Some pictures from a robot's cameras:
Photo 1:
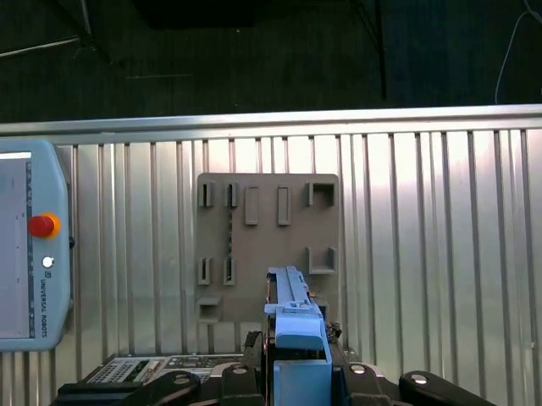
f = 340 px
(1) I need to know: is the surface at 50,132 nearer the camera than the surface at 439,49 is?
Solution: yep
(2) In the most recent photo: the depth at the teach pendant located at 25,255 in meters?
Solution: 0.461
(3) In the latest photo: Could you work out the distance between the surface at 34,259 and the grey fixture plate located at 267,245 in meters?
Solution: 0.322
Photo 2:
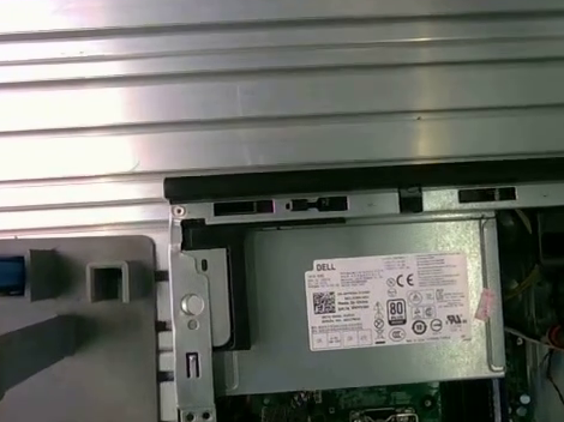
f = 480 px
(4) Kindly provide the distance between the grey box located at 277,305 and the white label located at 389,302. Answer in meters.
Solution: 0.052
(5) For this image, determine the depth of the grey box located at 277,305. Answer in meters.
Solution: 0.220
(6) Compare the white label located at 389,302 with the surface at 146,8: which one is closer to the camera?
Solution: white label located at 389,302
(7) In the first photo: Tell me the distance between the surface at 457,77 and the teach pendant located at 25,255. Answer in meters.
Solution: 1.506
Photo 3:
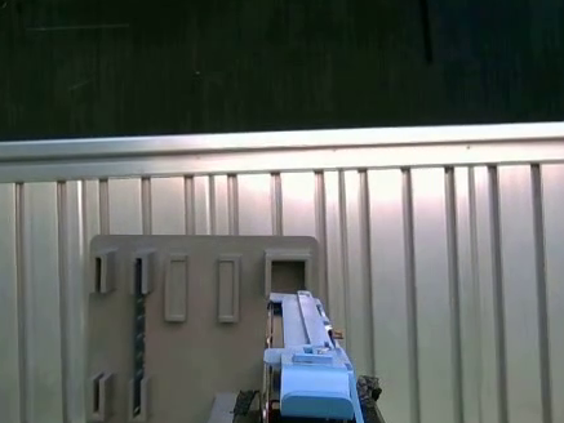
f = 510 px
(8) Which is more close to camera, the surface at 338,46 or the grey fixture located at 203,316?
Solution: grey fixture located at 203,316
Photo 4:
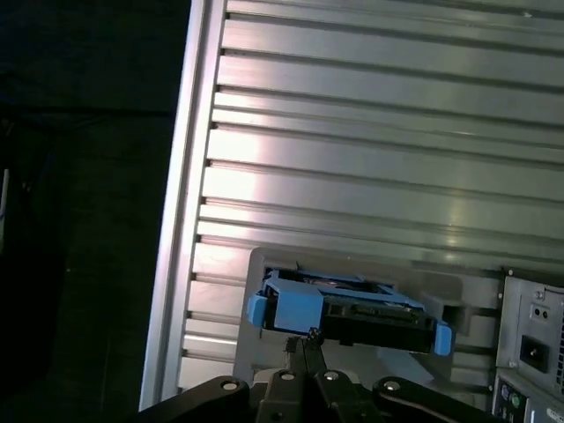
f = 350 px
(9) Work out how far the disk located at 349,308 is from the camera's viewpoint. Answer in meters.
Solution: 0.207
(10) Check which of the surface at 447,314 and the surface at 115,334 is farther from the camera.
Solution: surface at 115,334
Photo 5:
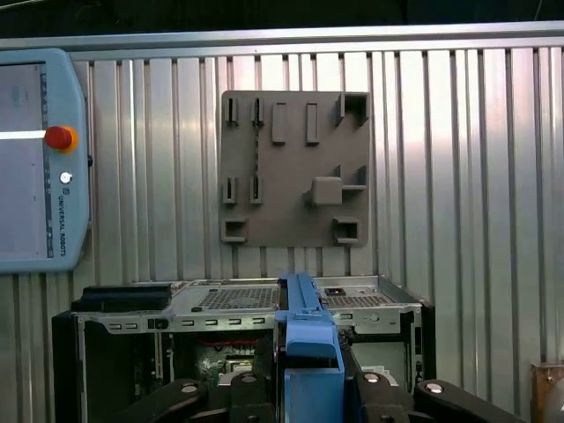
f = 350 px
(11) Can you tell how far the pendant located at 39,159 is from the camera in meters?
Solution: 0.457
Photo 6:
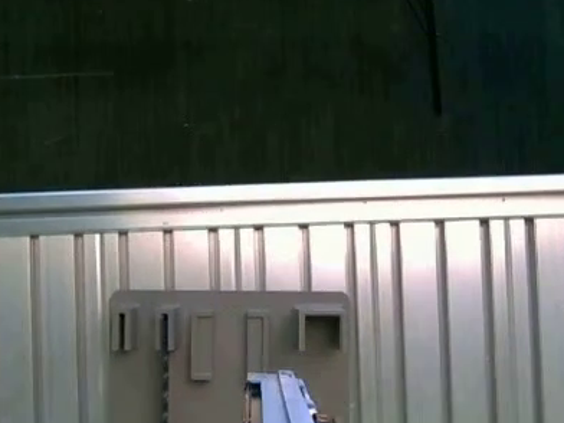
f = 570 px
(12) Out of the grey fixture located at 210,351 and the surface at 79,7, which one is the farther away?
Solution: surface at 79,7
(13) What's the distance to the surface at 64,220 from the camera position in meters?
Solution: 0.492
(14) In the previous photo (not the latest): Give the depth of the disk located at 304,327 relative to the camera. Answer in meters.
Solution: 0.138
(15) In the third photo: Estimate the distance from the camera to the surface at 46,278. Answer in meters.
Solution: 0.464
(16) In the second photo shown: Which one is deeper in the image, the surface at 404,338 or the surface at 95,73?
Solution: surface at 95,73
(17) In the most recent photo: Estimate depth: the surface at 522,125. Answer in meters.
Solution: 1.384
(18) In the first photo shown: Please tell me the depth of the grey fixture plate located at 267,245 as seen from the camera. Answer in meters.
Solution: 0.488
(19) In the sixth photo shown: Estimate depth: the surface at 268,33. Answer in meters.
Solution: 1.367
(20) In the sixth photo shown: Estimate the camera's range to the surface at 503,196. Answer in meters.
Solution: 0.516
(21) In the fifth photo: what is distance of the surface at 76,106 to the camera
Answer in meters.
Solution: 0.449
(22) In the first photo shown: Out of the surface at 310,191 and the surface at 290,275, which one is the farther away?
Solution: surface at 310,191
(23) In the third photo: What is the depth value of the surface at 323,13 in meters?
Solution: 1.276
